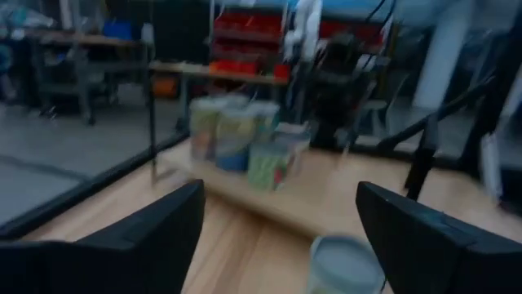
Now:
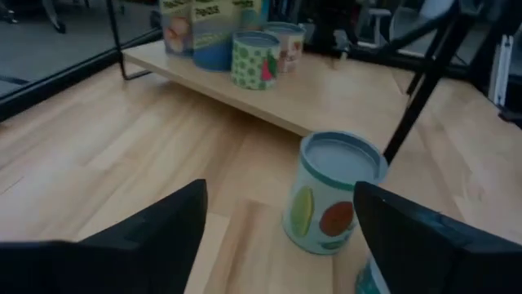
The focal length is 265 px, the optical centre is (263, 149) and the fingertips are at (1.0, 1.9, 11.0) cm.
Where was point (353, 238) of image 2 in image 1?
out of view
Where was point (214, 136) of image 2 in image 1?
[232, 233]
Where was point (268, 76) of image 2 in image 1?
[279, 179]
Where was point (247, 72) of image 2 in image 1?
[261, 176]
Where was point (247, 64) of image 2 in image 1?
[261, 170]
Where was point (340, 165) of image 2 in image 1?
[348, 267]
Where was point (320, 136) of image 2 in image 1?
[328, 240]
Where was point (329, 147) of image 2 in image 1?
[337, 249]
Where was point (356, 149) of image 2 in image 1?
[361, 250]
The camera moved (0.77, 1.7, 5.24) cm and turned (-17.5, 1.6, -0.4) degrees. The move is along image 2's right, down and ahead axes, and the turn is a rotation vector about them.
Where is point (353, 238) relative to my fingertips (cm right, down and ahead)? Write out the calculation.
In image 1: out of view, so can't triangulate
Depth by eye ~ 24.5 cm
Right of the camera = (x - centre x) * depth / focal length = (353 - 263) * 24.5 / 265 = 8.3 cm
Down from the camera = (y - centre y) * depth / focal length = (238 - 149) * 24.5 / 265 = 8.2 cm
From the fingertips = (right, down, depth) - fingertips = (8.3, 8.2, 24.5) - (1.0, 1.9, 11.0) = (7.3, 6.3, 13.5) cm
Between the fingers? no
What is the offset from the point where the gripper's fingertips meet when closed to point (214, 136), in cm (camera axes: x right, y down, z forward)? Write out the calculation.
In image 1: (232, 233)
Lens distortion: small
Without the rotation = (232, 233) rotated by (17.5, -1.6, 0.4) degrees = (226, 149)
Parallax in y = 149 - 136 = 13 px
Pixels from centre = 149 - 149 = 0 px
Depth = (focal length * move down - pixels from centre * move ahead) / parallax = (265 * 1.7 - 0 * 5.24) / 13 = (450.5 - 0) / 13 = 450.5 / 13 = 34.7 cm
Right of the camera = (x - centre x) * depth / focal length = (214 - 263) * 34.7 / 265 = -6.4 cm
Down from the camera = (y - centre y) * depth / focal length = (136 - 149) * 34.7 / 265 = -1.7 cm
From the fingertips = (right, down, depth) - fingertips = (-6.4, -1.7, 34.7) - (1.0, 1.9, 11.0) = (-7.4, -3.6, 23.7) cm
Between the fingers? no
